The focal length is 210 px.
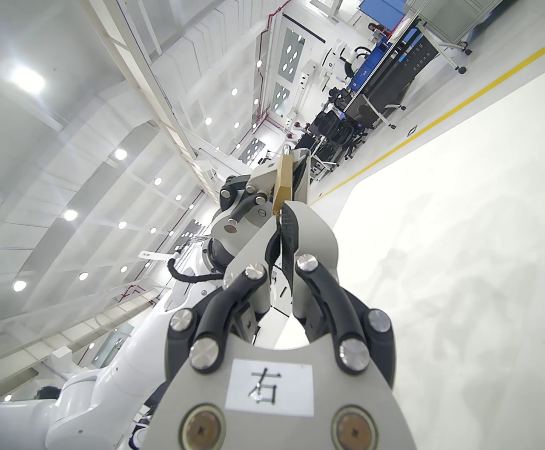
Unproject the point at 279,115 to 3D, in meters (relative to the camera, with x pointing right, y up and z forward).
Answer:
(0.194, 3.078, 6.393)

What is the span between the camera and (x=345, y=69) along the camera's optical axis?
3460 millimetres

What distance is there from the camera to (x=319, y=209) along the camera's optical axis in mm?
4134

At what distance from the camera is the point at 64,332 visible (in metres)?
4.10

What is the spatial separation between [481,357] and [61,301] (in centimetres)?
603.5

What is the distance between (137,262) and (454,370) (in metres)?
6.84

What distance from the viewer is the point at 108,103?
103.56 inches

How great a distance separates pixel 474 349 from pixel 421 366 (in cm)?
5.0

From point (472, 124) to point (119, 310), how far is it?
719.4 centimetres

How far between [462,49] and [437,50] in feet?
1.18

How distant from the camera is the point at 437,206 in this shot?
0.884 feet

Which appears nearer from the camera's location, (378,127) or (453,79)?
(453,79)

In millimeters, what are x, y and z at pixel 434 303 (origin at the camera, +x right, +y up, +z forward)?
(163, -92, 198)

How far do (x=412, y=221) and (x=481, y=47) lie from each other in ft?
9.26

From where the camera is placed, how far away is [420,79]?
9.800 feet

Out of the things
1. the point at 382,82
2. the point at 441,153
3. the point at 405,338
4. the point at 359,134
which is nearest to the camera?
the point at 405,338

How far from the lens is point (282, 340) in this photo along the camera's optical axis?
46.8 cm

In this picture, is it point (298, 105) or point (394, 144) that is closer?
point (394, 144)

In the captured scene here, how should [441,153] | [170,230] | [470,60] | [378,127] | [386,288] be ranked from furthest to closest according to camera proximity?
[170,230] → [378,127] → [470,60] → [441,153] → [386,288]

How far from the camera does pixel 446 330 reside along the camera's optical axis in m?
0.17

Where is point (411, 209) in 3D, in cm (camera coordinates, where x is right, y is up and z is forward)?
(21.7, 0.5, 31.6)

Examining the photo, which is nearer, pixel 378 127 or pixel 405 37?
pixel 405 37

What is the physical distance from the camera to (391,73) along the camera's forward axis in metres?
2.53
